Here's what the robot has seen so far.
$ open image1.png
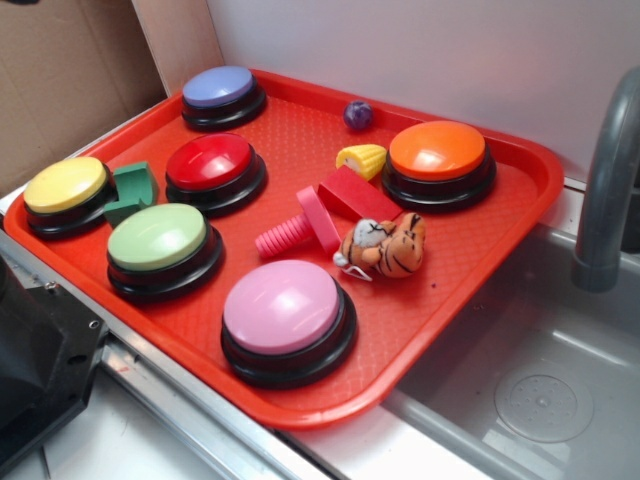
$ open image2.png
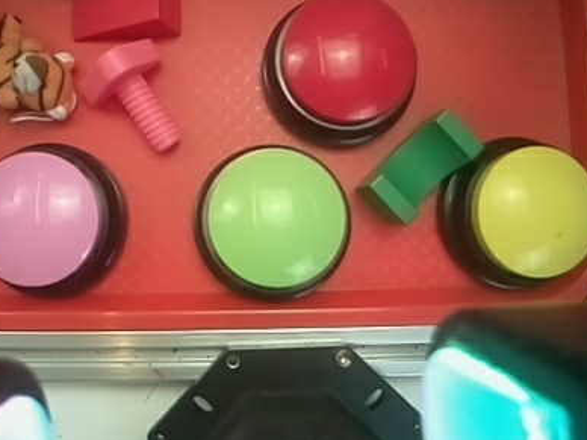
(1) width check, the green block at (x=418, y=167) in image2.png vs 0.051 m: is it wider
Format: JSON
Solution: {"value": false}
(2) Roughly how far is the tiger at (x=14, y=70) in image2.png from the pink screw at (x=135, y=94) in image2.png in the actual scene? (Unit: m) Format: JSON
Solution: {"value_m": 0.064}
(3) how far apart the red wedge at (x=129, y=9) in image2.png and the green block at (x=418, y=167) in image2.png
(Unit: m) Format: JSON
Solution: {"value_m": 0.185}
